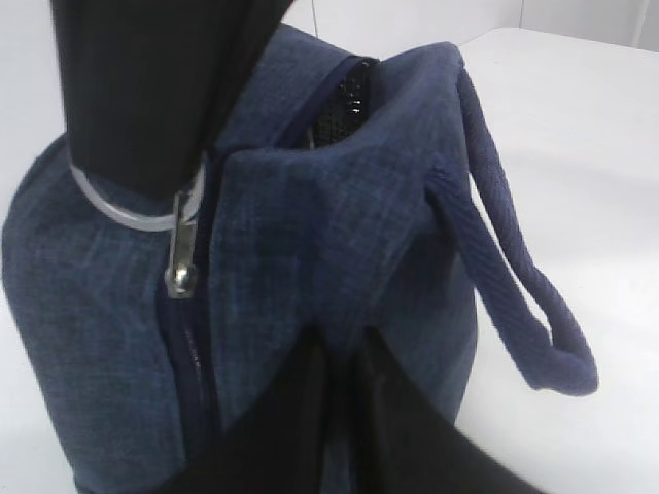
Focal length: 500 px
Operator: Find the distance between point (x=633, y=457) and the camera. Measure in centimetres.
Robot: 26.8 cm
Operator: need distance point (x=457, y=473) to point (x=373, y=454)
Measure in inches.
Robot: 0.5 in
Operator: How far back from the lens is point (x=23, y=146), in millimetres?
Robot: 410 mm
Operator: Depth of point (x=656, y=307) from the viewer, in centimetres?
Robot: 34.1 cm
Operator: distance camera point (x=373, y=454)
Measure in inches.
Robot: 2.9 in
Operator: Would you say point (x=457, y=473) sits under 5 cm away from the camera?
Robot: No
